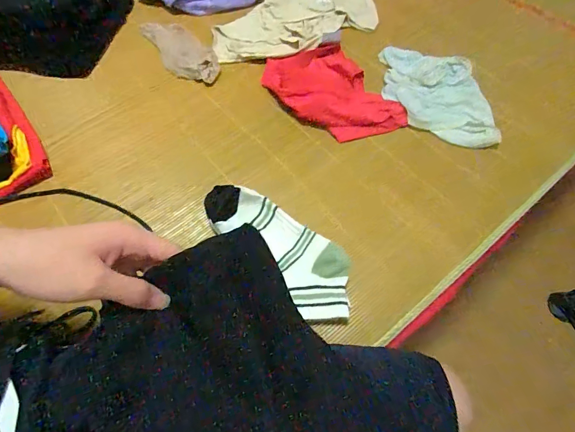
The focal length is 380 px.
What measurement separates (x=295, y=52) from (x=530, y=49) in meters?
0.397

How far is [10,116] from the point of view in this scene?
57.4cm

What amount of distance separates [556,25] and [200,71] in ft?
1.959

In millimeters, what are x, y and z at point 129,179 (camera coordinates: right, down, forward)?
(-216, -50, 523)

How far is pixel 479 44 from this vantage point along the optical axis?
67.4cm

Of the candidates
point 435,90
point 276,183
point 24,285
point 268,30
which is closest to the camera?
point 24,285

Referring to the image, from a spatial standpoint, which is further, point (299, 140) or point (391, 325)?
point (299, 140)

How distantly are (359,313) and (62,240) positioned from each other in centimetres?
32.0

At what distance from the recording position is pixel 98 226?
28.3 centimetres

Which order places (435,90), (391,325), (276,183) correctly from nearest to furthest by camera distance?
(391,325), (276,183), (435,90)

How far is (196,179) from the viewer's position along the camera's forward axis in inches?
20.79

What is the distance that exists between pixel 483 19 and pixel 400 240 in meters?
0.488

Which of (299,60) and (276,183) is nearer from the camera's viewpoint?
(276,183)

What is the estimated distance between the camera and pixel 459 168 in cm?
53.8

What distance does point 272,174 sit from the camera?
0.533 meters

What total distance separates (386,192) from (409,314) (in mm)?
163

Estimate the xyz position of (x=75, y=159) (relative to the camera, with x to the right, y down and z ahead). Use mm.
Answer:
(-297, -79, 539)

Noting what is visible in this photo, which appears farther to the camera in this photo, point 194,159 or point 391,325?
point 194,159

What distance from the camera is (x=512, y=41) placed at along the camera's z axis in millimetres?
663

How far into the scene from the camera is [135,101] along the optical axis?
1.997 feet

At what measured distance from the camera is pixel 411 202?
1.701 ft

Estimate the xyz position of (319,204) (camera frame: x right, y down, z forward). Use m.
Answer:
(0.043, -0.015, 0.516)

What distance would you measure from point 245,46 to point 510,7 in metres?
0.482
